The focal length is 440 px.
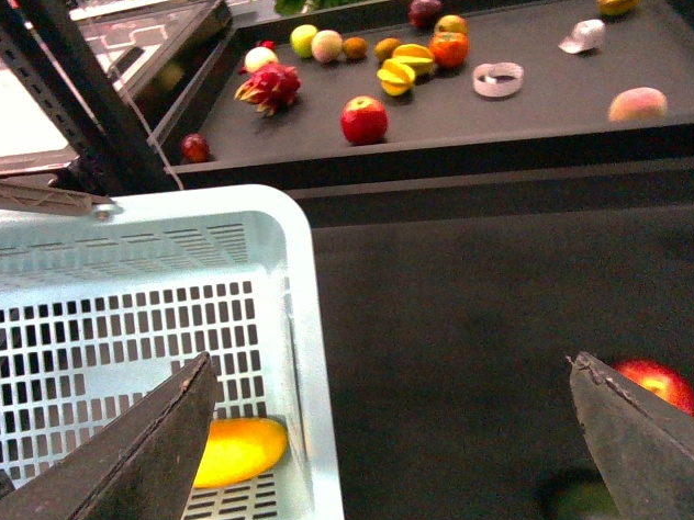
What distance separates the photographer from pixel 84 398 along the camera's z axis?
44.1 centimetres

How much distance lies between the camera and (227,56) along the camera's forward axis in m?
1.24

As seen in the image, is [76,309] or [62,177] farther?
[62,177]

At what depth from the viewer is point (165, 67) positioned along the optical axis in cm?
103.1

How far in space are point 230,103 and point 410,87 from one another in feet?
1.55

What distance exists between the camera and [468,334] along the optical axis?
56.8 centimetres

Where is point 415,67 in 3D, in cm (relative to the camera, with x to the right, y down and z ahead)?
(15.8, -44.3, 100.7)

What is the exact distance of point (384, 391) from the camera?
542mm

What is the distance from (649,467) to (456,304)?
535 millimetres

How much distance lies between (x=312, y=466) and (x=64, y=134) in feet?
2.36

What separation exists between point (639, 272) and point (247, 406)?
52.2cm

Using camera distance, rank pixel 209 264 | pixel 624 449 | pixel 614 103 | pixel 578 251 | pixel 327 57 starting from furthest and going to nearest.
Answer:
pixel 327 57
pixel 614 103
pixel 578 251
pixel 209 264
pixel 624 449

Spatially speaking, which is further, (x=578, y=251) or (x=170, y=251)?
(x=578, y=251)

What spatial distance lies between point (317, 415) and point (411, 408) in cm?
28.6

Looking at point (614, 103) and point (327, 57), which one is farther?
point (327, 57)

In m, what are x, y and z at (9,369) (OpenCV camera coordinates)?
(-0.340, 0.110, 0.436)

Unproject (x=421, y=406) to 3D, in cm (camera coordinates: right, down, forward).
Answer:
(8.9, 17.6, 52.0)

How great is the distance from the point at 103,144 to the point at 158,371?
0.48m

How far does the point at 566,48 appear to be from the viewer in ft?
3.19

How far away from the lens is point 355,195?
0.70 metres

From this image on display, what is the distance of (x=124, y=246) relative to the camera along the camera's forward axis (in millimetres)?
322

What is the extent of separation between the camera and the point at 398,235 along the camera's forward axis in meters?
0.71

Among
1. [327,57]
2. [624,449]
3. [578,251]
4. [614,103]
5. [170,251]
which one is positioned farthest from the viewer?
[327,57]
